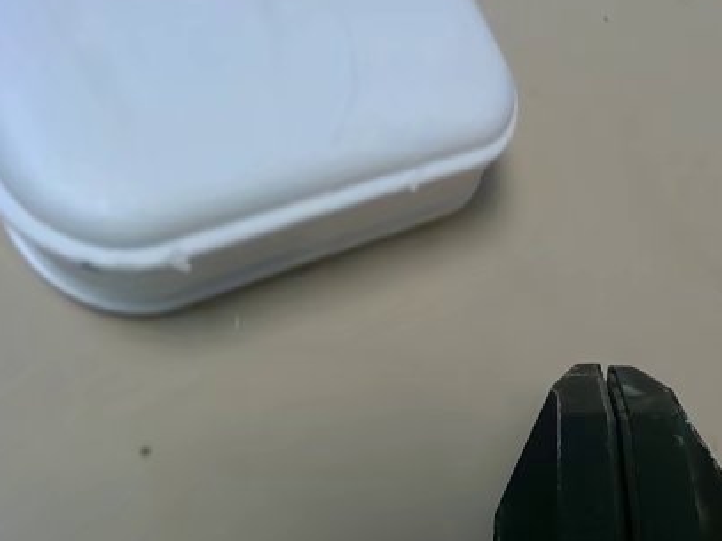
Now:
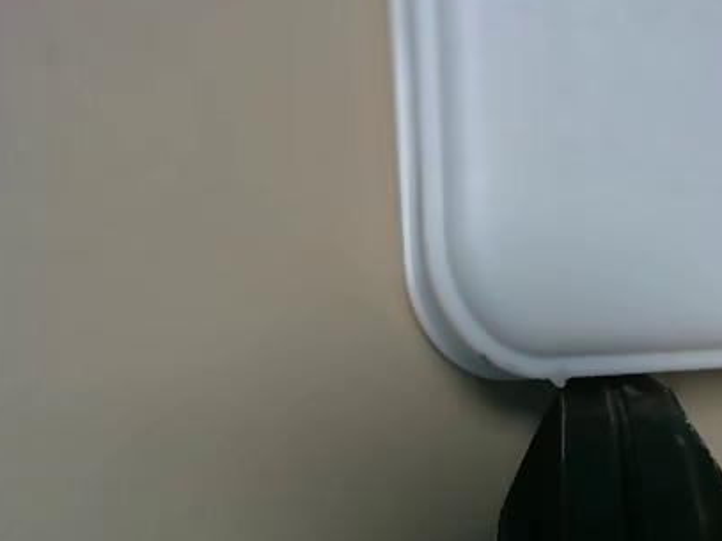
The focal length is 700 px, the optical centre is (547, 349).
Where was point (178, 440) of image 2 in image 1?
out of view
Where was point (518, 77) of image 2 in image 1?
out of view
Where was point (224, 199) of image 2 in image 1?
out of view
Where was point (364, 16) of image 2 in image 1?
out of view
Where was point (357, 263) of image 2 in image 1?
out of view
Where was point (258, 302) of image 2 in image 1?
out of view
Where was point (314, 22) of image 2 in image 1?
out of view
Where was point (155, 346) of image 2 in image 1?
out of view
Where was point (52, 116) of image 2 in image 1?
out of view
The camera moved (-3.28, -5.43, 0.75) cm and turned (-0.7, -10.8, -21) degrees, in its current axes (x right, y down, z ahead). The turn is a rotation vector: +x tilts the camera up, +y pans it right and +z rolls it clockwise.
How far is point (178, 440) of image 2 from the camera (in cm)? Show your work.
In image 1: out of view, so can't triangulate
Depth by eye ~ 10.3 cm
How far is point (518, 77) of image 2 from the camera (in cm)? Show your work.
In image 1: out of view, so can't triangulate
Depth by eye ~ 10.1 cm
